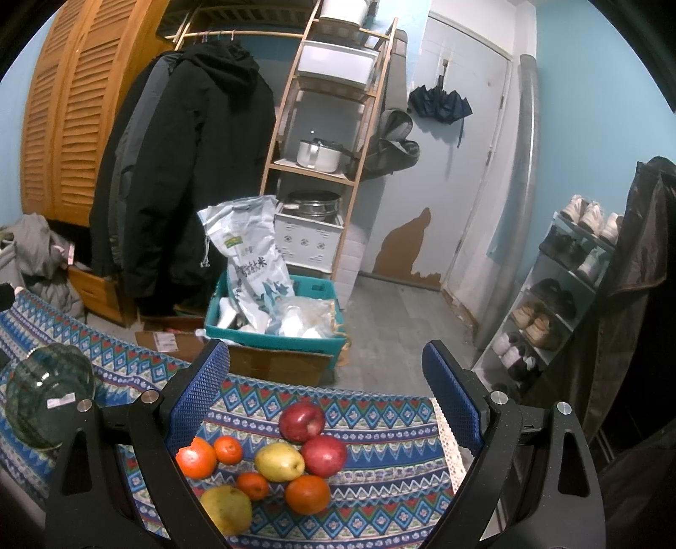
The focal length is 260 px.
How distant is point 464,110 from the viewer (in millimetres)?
1131

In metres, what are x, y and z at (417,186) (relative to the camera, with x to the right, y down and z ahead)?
(0.580, -0.558, 1.544)

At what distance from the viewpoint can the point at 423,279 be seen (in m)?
1.854

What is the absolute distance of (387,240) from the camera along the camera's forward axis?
1.715 metres

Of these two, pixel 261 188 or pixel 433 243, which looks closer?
pixel 261 188

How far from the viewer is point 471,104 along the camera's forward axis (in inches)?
49.58

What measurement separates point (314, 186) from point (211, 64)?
0.650 metres

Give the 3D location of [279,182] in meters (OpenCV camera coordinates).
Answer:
(-0.190, -0.366, 1.002)

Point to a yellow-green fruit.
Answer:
[226, 509]

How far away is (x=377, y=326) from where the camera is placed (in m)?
1.339

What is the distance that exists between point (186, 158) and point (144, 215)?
0.177m

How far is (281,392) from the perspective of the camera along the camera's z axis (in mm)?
423

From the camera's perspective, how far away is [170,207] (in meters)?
0.558

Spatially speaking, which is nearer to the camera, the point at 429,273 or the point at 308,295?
the point at 308,295

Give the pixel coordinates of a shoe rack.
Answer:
(566, 287)

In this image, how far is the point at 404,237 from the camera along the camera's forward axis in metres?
1.706

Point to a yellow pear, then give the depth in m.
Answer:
(279, 461), 0.272 m

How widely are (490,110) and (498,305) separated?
1.305 meters

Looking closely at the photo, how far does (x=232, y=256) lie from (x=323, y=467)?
0.487 m

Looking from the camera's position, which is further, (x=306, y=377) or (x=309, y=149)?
(x=309, y=149)

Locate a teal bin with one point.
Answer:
(275, 334)
